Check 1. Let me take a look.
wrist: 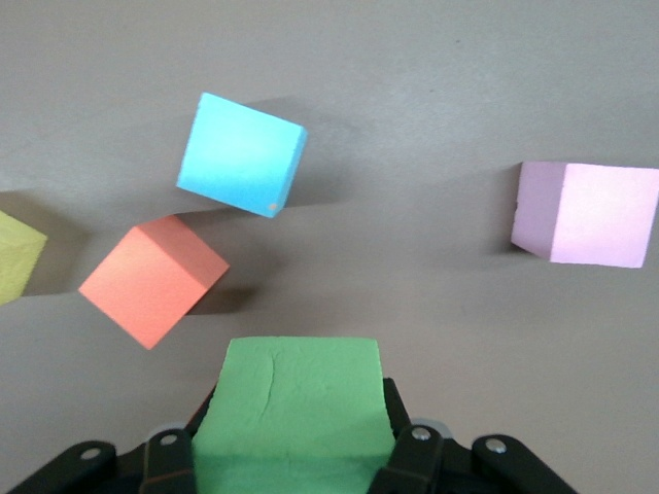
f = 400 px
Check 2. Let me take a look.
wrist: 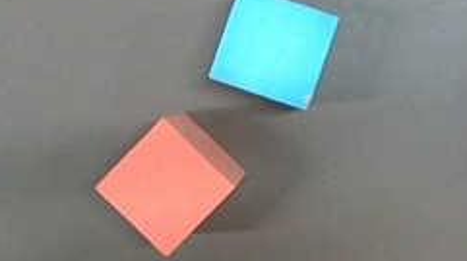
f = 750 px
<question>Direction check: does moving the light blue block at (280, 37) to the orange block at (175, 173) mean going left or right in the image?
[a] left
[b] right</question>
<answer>[a] left</answer>
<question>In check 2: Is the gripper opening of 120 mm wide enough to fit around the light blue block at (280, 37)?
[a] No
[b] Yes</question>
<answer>[b] Yes</answer>
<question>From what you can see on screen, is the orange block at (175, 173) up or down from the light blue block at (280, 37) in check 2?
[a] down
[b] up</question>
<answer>[a] down</answer>
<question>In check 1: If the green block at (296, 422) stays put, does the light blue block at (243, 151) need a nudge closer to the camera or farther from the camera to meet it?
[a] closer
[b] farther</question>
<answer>[a] closer</answer>
